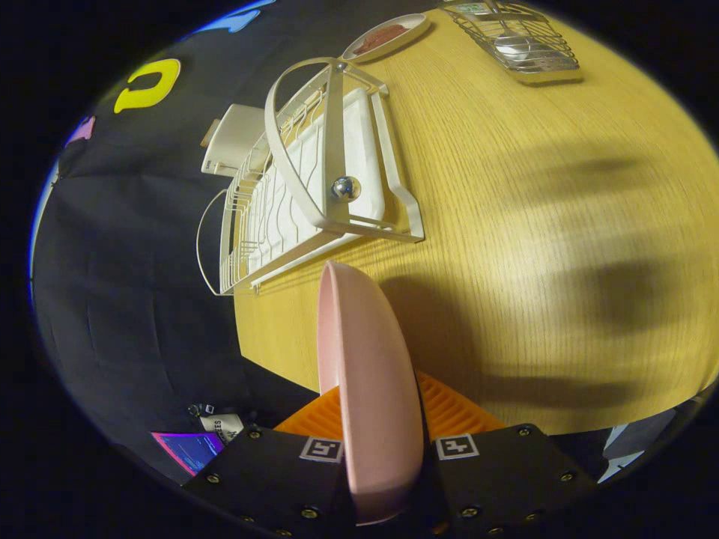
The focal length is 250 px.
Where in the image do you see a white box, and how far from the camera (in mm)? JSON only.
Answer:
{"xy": [233, 138], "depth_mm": 413}

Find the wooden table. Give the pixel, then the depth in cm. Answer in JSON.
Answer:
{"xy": [541, 225], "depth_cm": 11.2}

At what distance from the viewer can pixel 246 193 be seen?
0.514m

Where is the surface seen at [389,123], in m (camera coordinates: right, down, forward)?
(0.027, -0.184, 0.223)

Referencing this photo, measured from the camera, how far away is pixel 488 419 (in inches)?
2.80

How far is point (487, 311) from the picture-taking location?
13.6 centimetres

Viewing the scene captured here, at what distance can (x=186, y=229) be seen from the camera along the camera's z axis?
0.857 meters

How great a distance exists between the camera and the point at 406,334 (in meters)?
0.184

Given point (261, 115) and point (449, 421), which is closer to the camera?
point (449, 421)

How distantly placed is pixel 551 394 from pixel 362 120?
1.043 feet

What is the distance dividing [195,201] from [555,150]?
118.4 cm

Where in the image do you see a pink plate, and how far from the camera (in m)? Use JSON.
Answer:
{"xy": [368, 382], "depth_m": 0.075}

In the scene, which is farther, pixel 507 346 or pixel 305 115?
pixel 305 115

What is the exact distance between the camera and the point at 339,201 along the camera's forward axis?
13.7 cm

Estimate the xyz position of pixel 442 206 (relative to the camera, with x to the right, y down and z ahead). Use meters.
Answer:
(0.060, -0.055, 0.169)

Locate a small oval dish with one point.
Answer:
(384, 36)

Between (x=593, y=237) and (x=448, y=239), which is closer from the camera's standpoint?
(x=593, y=237)

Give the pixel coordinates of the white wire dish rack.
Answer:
[301, 186]

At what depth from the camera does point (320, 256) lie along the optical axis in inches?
11.47

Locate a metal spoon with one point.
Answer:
[513,46]

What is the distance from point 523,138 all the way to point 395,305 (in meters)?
0.178

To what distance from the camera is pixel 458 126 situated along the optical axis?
0.159 metres

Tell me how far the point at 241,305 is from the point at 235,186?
0.349 m
